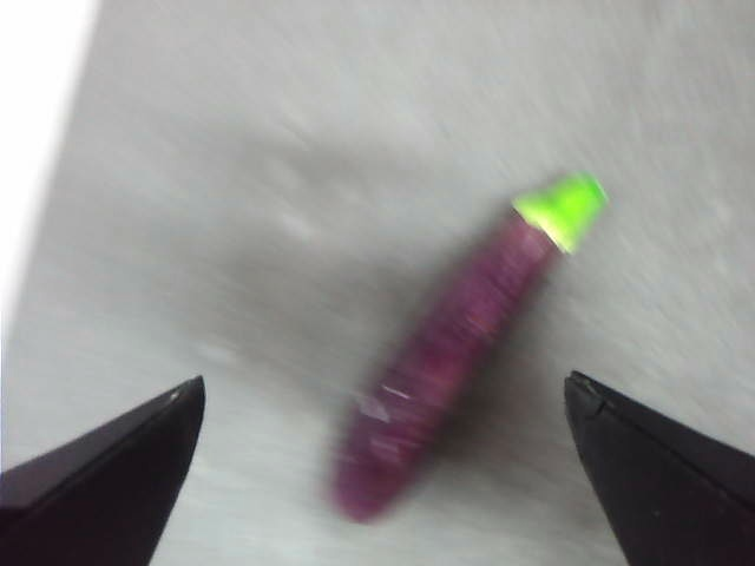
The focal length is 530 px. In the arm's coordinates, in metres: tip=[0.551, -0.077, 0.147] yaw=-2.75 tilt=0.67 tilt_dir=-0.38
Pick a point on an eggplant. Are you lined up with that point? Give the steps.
Eggplant: pixel (454, 342)
Spot straight below the gripper: (528, 363)
Gap right in the picture ≈ -0.021 m
Gap up in the picture ≈ 0.010 m
Picture right, in the arm's axes = (cos(yaw), sin(yaw)) = (cos(-2.75), sin(-2.75)) = (-0.924, -0.382)
Picture up, in the arm's axes = (-sin(yaw), cos(yaw)) = (0.382, -0.924)
Move = gap right × picture right + gap up × picture up = -0.021 × (-0.924, -0.382) + 0.010 × (0.382, -0.924) = (0.023, -0.001) m
New position = tip + move = (0.551, -0.077) + (0.023, -0.001) = (0.574, -0.078) m
Length of the move = √(0.023² + (-0.001)²) = 0.023 m
Lined up (within 0.02 m)? 0.023 ≥ 0.02, so no
